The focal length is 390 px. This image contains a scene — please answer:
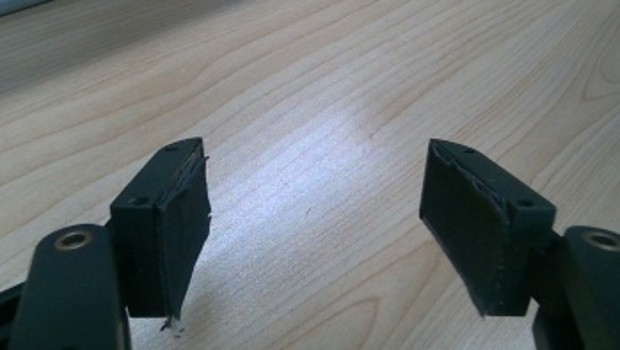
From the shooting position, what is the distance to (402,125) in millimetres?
189

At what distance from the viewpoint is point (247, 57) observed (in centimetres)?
18.8

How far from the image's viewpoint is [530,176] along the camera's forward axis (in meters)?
0.19

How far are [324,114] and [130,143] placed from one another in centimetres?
8.6

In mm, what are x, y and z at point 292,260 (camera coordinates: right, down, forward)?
(-7, 32, 145)

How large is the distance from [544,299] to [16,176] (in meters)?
0.17

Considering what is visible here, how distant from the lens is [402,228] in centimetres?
16.2

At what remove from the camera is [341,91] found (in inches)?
7.52

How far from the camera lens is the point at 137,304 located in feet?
0.26

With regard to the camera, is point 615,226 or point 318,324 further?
point 615,226

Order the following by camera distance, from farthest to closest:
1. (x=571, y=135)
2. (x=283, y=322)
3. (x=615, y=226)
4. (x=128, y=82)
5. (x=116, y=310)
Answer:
1. (x=571, y=135)
2. (x=615, y=226)
3. (x=128, y=82)
4. (x=283, y=322)
5. (x=116, y=310)

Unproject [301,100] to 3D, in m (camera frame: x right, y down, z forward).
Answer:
(-0.004, -0.035, 0.183)

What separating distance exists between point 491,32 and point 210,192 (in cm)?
19.8

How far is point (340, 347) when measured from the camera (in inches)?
5.30

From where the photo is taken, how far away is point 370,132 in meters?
0.18

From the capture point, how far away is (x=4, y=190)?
0.437 feet

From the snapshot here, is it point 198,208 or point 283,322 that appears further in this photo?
point 283,322

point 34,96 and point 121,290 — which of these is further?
point 34,96

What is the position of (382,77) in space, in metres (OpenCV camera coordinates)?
(0.037, -0.051, 0.201)

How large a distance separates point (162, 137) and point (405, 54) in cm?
13.7

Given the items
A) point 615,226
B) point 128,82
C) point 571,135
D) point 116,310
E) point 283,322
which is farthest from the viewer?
point 571,135

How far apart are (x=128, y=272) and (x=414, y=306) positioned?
0.356 ft

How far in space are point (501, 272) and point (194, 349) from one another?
0.10 m
